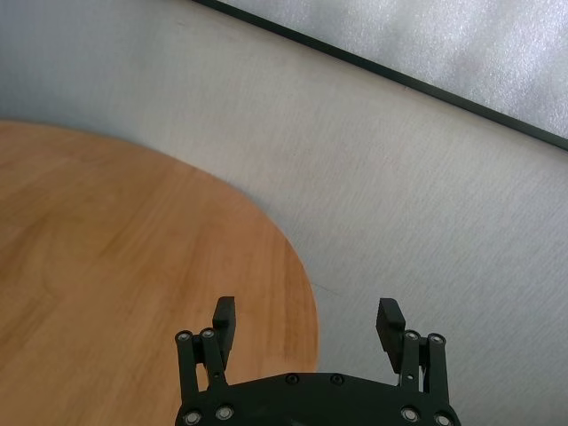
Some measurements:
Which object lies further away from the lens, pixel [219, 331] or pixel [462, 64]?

pixel [462, 64]

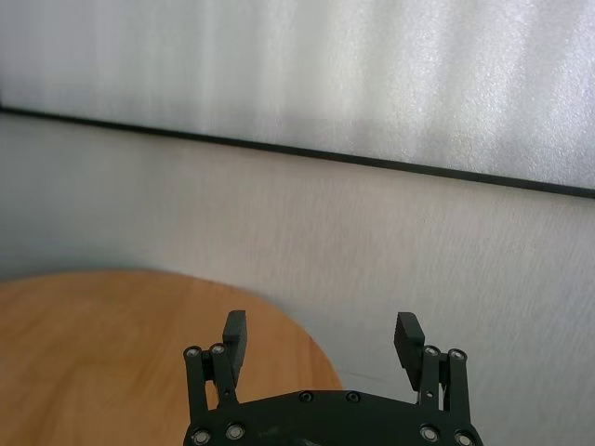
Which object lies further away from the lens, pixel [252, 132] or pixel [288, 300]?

pixel [288, 300]

